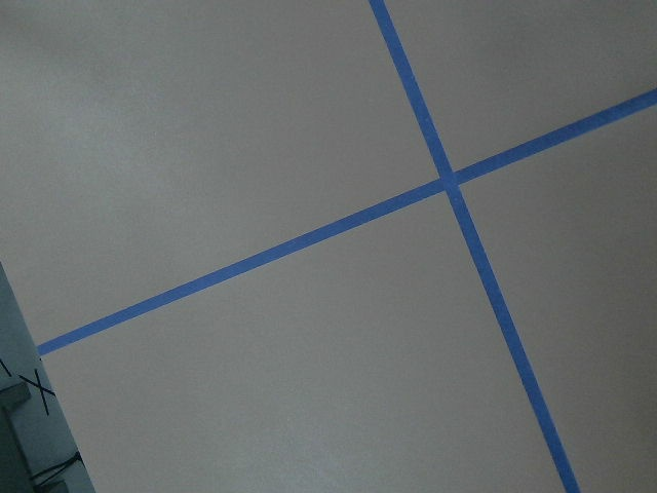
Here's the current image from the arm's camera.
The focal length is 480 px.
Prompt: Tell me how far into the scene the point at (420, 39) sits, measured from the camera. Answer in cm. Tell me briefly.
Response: The point at (420, 39) appears at a camera distance of 34.9 cm.

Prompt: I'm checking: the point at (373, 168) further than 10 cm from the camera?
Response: yes

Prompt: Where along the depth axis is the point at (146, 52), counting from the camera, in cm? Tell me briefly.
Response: Relative to the camera, the point at (146, 52) sits at a depth of 39.2 cm.

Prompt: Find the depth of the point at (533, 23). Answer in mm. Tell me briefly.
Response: In this image, the depth of the point at (533, 23) is roughly 333 mm.

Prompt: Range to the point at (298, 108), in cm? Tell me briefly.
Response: The estimated depth of the point at (298, 108) from the camera is 37.2 cm.

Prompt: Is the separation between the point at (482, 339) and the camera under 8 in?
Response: no

